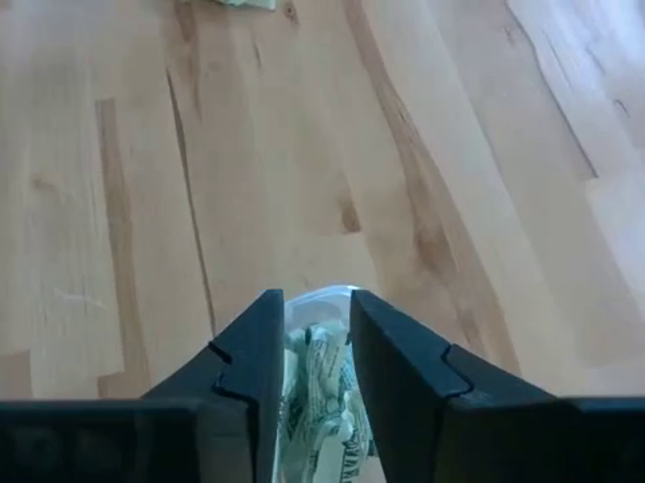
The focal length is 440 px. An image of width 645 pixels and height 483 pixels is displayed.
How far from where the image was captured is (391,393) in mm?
81

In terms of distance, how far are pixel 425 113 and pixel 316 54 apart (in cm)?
7.6

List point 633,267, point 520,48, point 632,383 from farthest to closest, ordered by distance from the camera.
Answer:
point 520,48
point 633,267
point 632,383

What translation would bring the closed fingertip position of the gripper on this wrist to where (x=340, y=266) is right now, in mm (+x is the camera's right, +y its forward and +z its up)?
(8, 121, 5)

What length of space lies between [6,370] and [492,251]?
9.92 inches

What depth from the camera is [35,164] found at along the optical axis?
22.6cm

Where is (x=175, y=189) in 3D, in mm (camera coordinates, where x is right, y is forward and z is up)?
(-80, 232, 28)

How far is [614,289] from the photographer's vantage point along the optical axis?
0.25 m

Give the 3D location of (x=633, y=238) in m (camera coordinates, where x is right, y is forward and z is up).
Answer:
(0.172, 0.257, 0.002)

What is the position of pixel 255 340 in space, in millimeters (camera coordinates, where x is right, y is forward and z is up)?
(-12, 76, -17)

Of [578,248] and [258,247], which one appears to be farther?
[578,248]

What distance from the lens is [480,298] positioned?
0.770 feet

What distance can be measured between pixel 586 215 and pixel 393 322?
21.8 cm

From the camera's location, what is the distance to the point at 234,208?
23.3 cm

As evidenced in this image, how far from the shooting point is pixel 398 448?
0.08 m

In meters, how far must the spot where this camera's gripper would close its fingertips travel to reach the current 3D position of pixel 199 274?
0.13

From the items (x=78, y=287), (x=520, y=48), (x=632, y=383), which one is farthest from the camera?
(x=520, y=48)

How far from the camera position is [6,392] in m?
0.19

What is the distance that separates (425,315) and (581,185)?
4.89 inches

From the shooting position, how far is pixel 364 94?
0.873ft

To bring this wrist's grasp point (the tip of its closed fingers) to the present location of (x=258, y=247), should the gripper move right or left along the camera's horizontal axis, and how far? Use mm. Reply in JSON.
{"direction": "left", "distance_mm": 35}

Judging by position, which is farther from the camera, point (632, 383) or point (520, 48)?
point (520, 48)

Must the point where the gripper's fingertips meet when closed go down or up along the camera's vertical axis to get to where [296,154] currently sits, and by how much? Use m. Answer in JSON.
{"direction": "up", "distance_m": 0.067}

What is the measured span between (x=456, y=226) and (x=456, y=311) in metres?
0.05

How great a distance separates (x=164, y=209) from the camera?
0.23 metres

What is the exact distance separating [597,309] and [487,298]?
0.193 ft

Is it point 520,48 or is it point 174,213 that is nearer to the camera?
point 174,213
